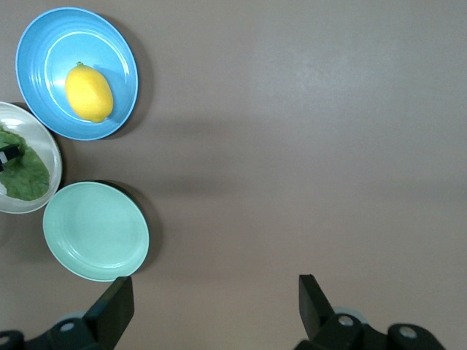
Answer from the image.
Relative to the gripper, the lemon near (88, 92) is on the left.
Centring the mint plate near (94, 230) horizontally in the photo means moving it to the right.
Along the image's vertical axis, the lemon near (88, 92) is displaced from the mint plate near (94, 230) in this direction: up.
